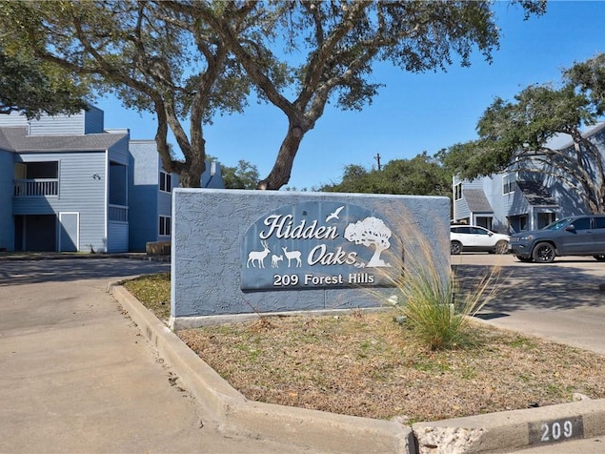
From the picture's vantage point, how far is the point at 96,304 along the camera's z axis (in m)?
9.88

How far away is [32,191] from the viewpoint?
28.6m

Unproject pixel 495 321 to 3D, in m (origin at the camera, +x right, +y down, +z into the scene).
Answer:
(2.93, 1.43, 7.59)

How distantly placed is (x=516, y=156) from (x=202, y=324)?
2632 centimetres

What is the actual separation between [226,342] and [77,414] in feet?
6.35

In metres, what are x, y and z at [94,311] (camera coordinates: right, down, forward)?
(-3.77, 1.53, 9.12)

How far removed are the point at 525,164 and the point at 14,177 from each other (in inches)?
1262

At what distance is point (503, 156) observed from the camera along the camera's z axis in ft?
87.6

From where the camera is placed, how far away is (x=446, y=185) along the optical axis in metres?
46.6

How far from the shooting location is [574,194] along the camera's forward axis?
31.1 m

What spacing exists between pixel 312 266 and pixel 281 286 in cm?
53

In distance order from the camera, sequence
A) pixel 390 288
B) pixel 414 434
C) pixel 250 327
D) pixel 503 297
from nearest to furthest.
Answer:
pixel 414 434 → pixel 250 327 → pixel 390 288 → pixel 503 297

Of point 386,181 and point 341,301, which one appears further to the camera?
point 386,181

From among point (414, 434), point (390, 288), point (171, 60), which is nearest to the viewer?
point (414, 434)

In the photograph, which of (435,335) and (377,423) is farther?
(435,335)

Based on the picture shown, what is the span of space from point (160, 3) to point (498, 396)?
374 inches

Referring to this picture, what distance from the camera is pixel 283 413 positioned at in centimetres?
366

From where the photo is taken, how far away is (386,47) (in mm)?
12115

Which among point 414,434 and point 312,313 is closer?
point 414,434

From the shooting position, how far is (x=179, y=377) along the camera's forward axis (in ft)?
16.6

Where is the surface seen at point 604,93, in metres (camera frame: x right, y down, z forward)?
(15.51, -6.83, 25.77)

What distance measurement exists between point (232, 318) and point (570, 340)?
4450mm

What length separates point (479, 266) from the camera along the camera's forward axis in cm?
1793
